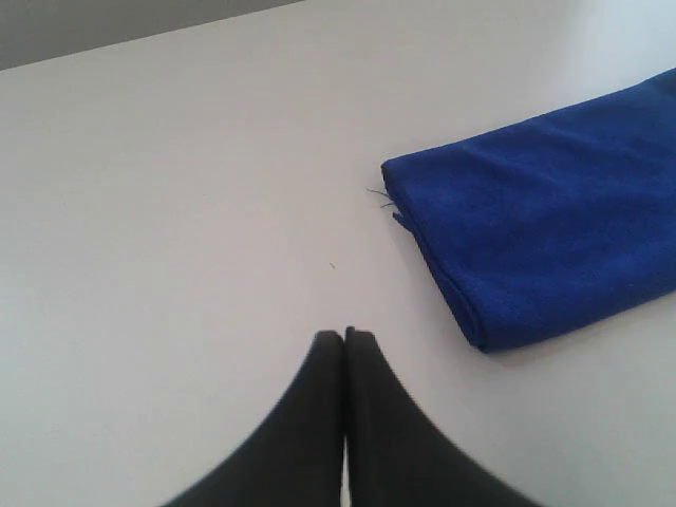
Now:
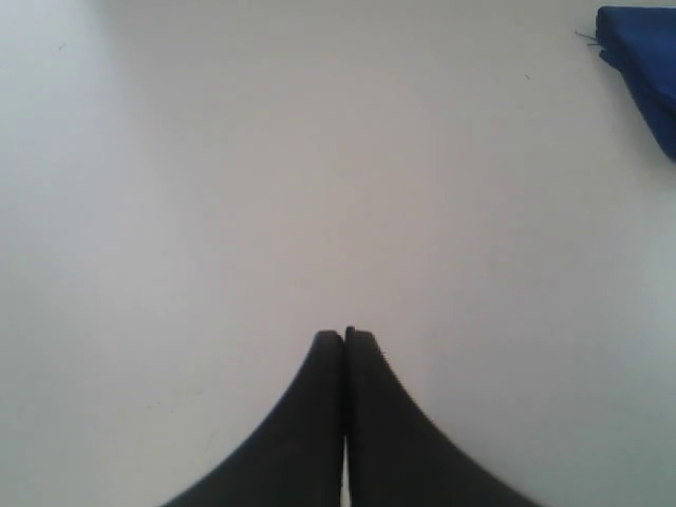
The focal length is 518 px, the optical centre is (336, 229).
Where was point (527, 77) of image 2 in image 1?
[334, 263]
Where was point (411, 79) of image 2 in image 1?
[226, 300]
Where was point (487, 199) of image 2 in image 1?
hidden
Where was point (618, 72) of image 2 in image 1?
[411, 231]
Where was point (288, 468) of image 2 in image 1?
on the gripper
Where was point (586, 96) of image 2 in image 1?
[389, 275]
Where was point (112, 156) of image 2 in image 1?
out of view
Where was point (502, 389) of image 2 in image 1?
out of view
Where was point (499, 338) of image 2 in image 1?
out of view
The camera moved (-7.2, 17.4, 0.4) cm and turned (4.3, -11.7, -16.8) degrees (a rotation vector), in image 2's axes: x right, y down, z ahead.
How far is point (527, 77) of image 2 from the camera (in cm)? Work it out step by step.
Same point in image 1: (334, 263)
Lens distortion: small
With the camera's turn undone = (334, 263) rotated by (-4.3, 11.7, 16.8) degrees = (424, 316)
Parallax in y = 316 − 77 = 239 px
Pixels from centre = 316 − 229 = 87 px
Depth = (focal length × move down − pixels from centre × move ahead) ÷ parallax = (518 × 17.4 − 87 × 0.4) ÷ 239 = (9013.2 − 34.8) ÷ 239 = 8978.4 ÷ 239 = 37.6 cm
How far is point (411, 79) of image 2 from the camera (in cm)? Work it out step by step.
Same point in image 1: (226, 300)
Lens distortion: small
With the camera's turn undone = (226, 300) rotated by (-4.3, 11.7, 16.8) degrees = (310, 318)
Parallax in y = 318 − 79 = 239 px
Pixels from centre = 318 − 229 = 89 px
Depth = (focal length × move down − pixels from centre × move ahead) ÷ parallax = (518 × 17.4 − 89 × 0.4) ÷ 239 = (9013.2 − 35.6) ÷ 239 = 8977.6 ÷ 239 = 37.6 cm
